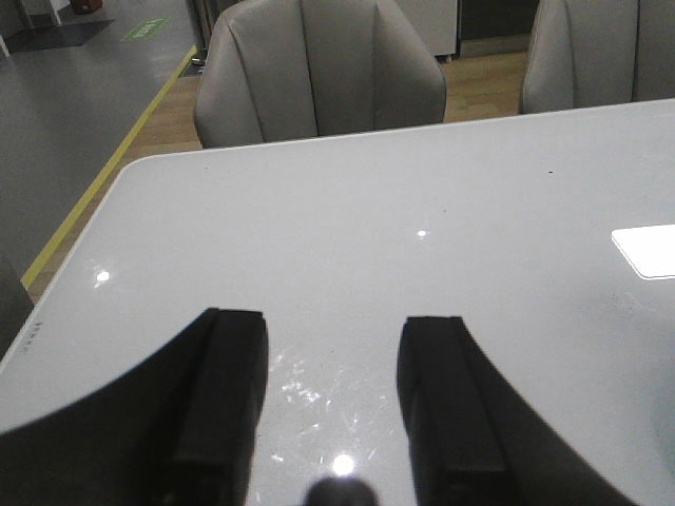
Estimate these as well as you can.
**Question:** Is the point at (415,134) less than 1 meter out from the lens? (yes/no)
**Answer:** Yes

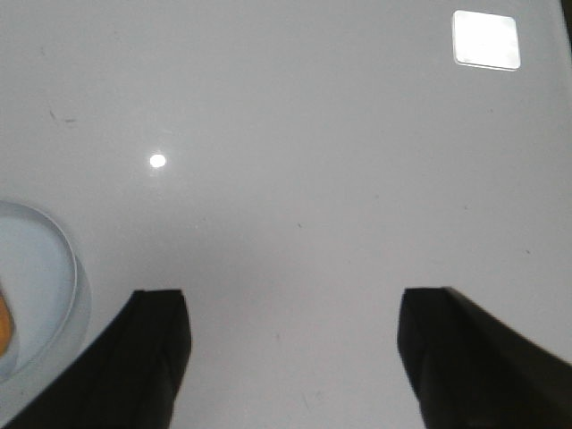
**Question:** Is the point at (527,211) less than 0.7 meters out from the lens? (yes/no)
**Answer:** Yes

